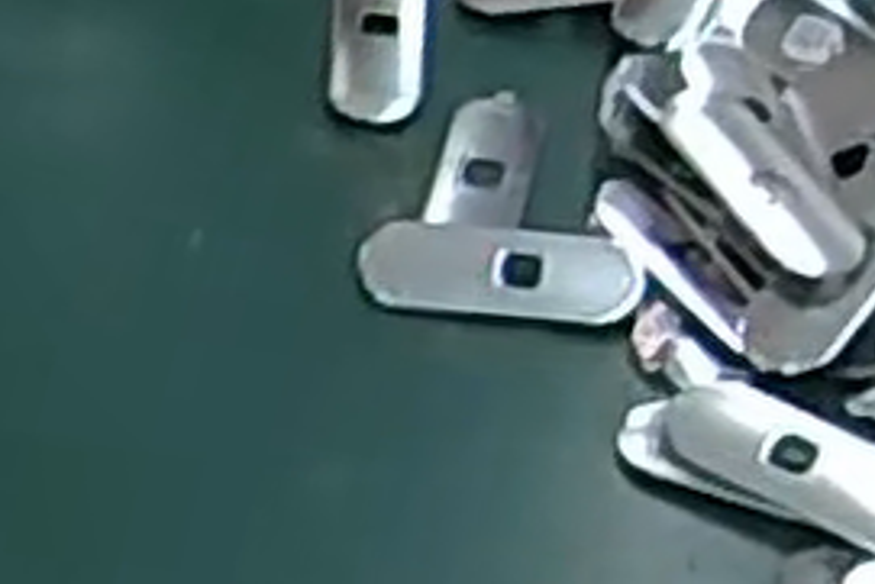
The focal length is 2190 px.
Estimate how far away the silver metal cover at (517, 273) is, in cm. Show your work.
Edges: (356, 262), (644, 286)
Physical size ≈ 5.3 cm
Size in pixels = √((644 - 356)² + (286 - 262)²) = 289 px
Distance from the camera = focal length × physical size / size in pixels = 2190 × 5.3 / 289 = 40.2 cm
